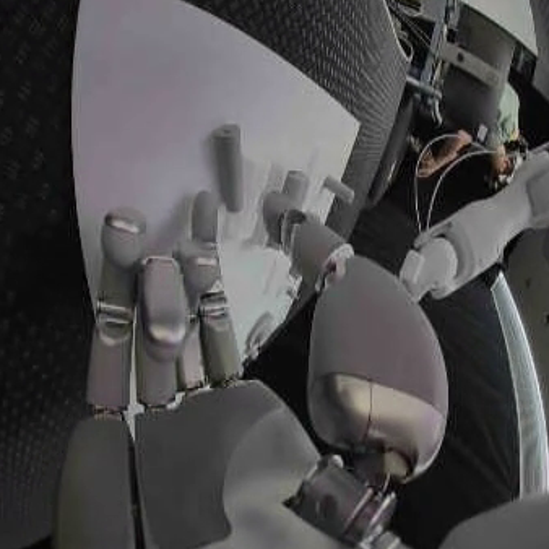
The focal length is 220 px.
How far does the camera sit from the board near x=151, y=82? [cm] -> 7.5 centimetres.
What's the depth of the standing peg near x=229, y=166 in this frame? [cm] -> 13.0 centimetres.
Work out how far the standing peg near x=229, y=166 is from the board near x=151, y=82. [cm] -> 6.4 centimetres.
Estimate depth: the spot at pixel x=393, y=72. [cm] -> 36.7 centimetres.
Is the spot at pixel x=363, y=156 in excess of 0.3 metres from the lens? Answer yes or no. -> Yes.
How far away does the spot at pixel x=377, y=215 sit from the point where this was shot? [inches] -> 75.2 inches.
